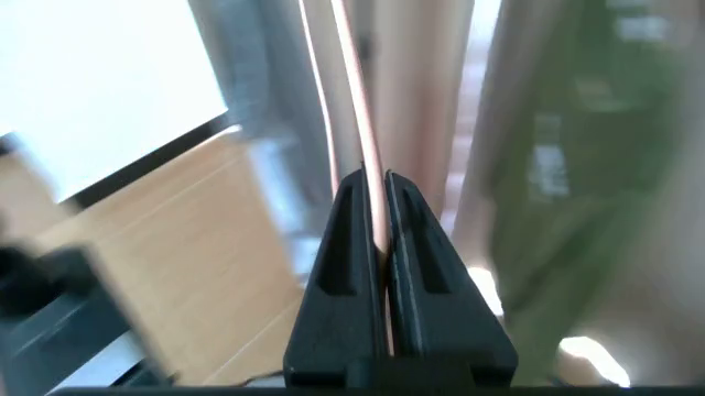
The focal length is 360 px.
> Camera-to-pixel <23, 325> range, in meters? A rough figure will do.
approx. 0.45 m
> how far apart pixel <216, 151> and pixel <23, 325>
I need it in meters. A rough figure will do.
approx. 1.43 m
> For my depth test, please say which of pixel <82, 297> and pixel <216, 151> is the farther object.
pixel <216, 151>
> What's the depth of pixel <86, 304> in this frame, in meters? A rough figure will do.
approx. 0.48 m
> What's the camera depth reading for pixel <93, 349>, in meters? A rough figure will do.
approx. 0.44 m
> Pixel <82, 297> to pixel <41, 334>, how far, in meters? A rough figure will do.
approx. 0.06 m
